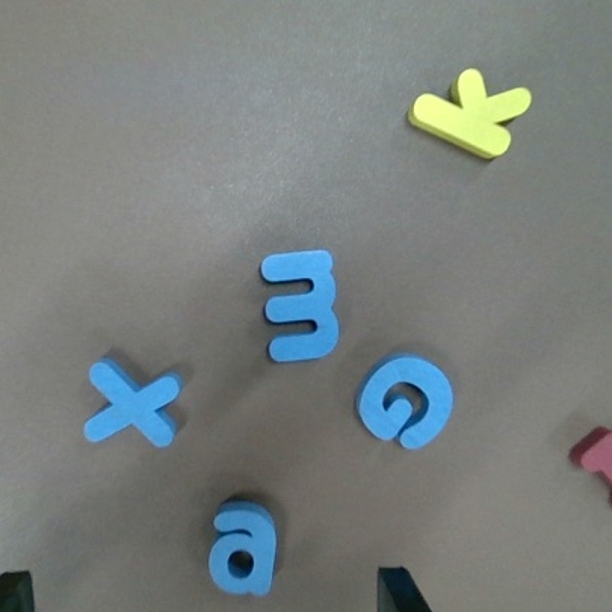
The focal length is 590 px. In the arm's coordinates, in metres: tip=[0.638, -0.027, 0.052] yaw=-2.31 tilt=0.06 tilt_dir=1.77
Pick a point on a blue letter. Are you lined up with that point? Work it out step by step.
Blue letter: pixel (247, 528)
Spot straight below the gripper: (218, 508)
Offset right in the image ≈ 0.010 m
Offset up in the image ≈ -0.007 m
Image right, in the arm's axes = (cos(yaw), sin(yaw)) = (cos(-2.31), sin(-2.31)) = (-0.674, -0.739)
Image up, in the arm's axes = (-sin(yaw), cos(yaw)) = (0.739, -0.674)
Move = offset right × image right + offset up × image up = 0.010 × (-0.674, -0.739) + (-0.007) × (0.739, -0.674) = (-0.012, -0.003) m
New position = tip + move = (0.638, -0.027) + (-0.012, -0.003) = (0.626, -0.030) m
Length of the move = √((-0.012)² + (-0.003)²) = 0.012 m
Lined up (within 0.02 m)? 0.012 < 0.02, so yes
